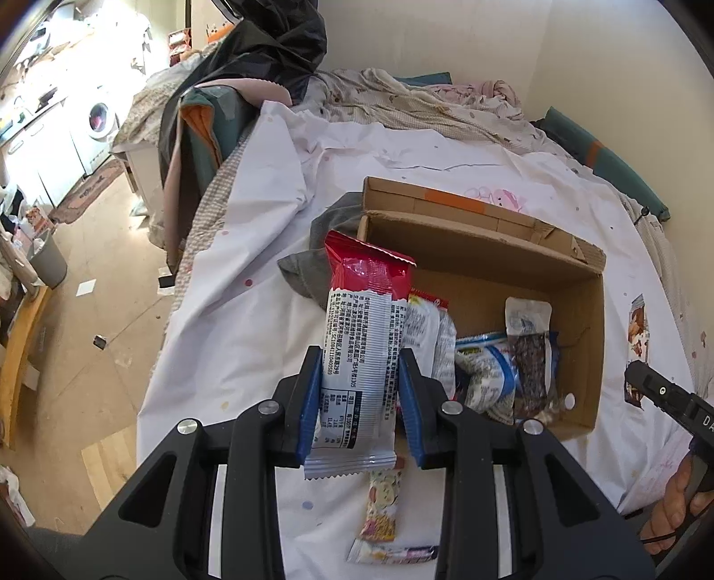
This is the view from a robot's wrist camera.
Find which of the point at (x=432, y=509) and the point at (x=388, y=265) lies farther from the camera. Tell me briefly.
The point at (x=432, y=509) sits farther back.
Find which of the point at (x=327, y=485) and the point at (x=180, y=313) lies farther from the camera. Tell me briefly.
The point at (x=180, y=313) sits farther back.
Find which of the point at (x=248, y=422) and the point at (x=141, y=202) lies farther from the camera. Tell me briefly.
The point at (x=141, y=202) sits farther back.
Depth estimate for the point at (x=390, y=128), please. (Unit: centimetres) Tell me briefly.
It's roughly 72.2 cm from the lens.
